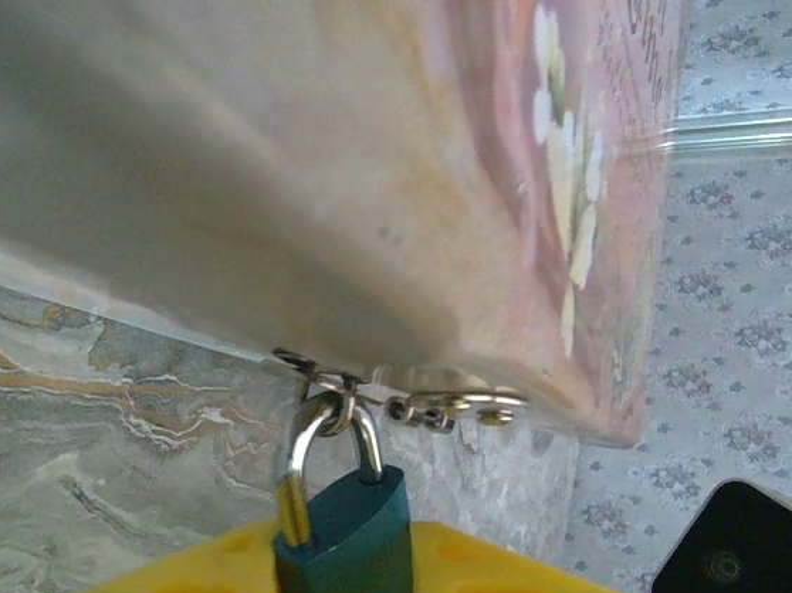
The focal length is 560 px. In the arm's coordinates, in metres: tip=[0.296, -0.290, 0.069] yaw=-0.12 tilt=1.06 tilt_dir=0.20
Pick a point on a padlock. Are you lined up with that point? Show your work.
Padlock: pixel (345, 561)
Spot straight below the gripper: (138, 482)
Offset right in the picture ~ -0.014 m (measured in the arm's xy plane; from this camera angle, the point appears right of the landing spot)
Offset up in the picture ~ 0.007 m (measured in the arm's xy plane; from this camera angle, the point appears below the landing spot)
Picture right, in the arm's axes = (cos(yaw), sin(yaw)) = (cos(-0.12), sin(-0.12)) = (0.993, -0.120)
Picture up, in the arm's axes = (-sin(yaw), cos(yaw)) = (0.120, 0.993)
Move = offset right * picture right + offset up * picture up = -0.014 * (0.993, -0.120) + 0.007 * (0.120, 0.993) = (-0.013, 0.009) m
Target = tip + move = (0.296, -0.290) + (-0.013, 0.009) = (0.283, -0.281) m
Length of the move = sqrt((-0.013)**2 + 0.009**2) = 0.016 m
Lined up (within 0.02 m)? 0.016 < 0.02, so yes
